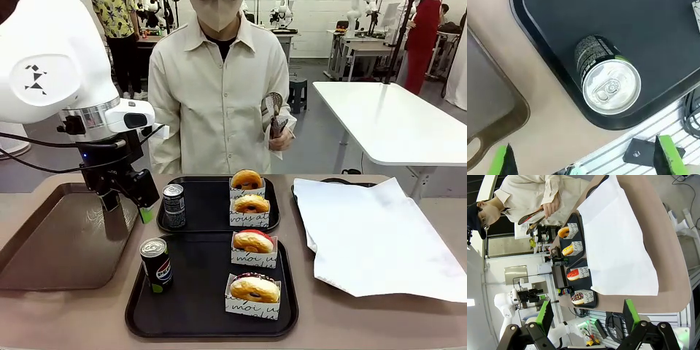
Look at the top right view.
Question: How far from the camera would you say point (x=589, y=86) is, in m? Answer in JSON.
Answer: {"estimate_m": 0.22}

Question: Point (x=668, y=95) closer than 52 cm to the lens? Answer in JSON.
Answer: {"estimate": true}

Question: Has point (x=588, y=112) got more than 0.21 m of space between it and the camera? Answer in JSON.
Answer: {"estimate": true}

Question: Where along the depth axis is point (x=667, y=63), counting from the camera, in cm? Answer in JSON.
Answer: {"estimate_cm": 35}

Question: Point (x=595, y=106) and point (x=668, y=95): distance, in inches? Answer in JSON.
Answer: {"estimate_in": 7}

